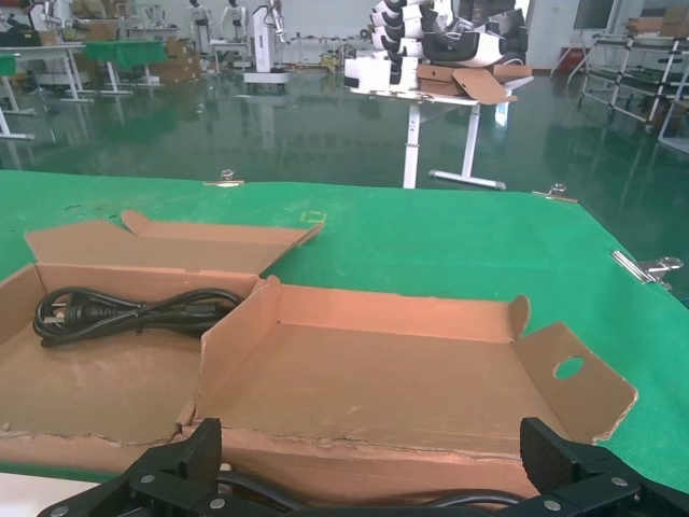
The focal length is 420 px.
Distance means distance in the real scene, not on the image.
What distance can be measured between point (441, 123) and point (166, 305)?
4.016 m

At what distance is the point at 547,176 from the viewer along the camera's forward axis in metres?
2.814

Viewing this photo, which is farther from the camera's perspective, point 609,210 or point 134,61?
point 134,61

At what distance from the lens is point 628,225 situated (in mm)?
2203

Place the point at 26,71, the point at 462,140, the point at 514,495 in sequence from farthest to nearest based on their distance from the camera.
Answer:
the point at 26,71 > the point at 462,140 > the point at 514,495

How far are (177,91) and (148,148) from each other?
210.7cm

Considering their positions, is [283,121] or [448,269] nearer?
[448,269]

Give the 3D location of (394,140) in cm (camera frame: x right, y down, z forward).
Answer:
(39.5, -99.5, 348.9)

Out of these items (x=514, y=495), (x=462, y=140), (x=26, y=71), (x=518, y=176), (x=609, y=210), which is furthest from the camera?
(x=26, y=71)

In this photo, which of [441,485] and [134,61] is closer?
[441,485]

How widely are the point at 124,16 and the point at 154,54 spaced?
2.137 feet

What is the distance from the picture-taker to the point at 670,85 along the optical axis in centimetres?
348.2

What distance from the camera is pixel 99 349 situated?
0.391 metres

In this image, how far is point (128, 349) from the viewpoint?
39.1 centimetres

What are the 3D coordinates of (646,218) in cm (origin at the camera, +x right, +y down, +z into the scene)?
(163.9, -23.4, 228.2)

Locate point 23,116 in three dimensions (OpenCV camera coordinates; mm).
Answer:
(-3123, -1390, 4023)

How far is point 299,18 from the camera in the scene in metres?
5.052

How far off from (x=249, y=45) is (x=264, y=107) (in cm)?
120.1

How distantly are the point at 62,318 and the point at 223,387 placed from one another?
0.633 ft

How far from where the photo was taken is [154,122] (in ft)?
12.819

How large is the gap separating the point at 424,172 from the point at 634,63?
10.111 ft

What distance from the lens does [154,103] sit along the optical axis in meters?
4.512

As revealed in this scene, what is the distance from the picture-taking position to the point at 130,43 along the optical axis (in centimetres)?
452.5
